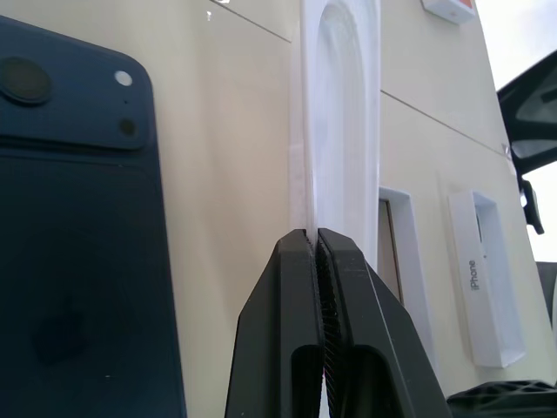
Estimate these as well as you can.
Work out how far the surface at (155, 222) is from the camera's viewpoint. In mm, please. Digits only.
145
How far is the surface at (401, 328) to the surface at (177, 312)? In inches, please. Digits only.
4.4
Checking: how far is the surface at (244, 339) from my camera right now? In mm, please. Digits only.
63
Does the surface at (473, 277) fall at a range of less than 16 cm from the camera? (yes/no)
no
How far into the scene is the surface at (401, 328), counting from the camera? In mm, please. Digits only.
64
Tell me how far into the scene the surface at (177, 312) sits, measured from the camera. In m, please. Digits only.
0.149
